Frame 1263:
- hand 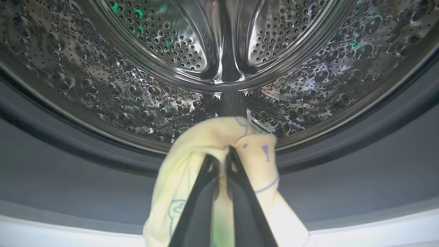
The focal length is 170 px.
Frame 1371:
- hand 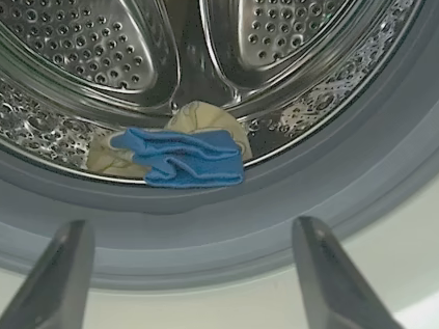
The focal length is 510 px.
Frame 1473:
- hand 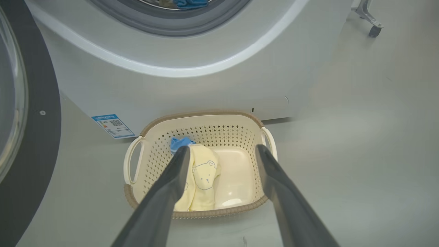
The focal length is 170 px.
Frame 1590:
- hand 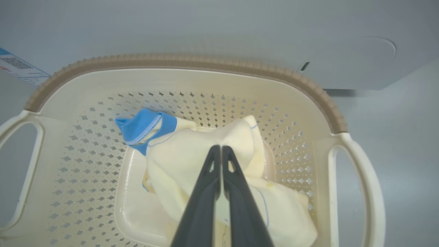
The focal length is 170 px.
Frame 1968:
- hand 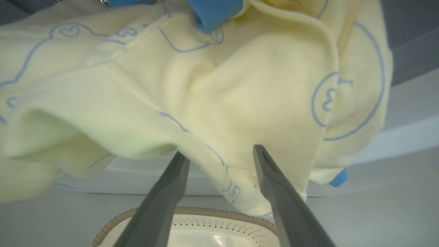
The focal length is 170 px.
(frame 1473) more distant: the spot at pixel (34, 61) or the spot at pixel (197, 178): spot at pixel (197, 178)
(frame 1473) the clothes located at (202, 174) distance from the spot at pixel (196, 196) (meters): 0.039
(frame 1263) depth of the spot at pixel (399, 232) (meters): 0.148
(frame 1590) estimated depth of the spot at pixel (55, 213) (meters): 0.163
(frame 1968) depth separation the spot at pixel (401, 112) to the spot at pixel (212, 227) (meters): 0.179
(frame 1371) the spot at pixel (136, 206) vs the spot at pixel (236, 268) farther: spot at pixel (136, 206)
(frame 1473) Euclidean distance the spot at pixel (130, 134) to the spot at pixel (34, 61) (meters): 0.280
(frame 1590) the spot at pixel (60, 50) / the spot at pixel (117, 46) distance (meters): 0.082
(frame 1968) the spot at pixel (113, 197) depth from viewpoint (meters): 0.345
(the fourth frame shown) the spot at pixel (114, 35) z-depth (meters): 0.161
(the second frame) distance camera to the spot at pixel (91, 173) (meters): 0.305
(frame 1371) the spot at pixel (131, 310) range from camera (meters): 0.257
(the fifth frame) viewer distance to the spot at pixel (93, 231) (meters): 0.328
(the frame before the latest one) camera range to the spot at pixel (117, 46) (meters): 0.175
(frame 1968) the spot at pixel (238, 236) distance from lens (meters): 0.297
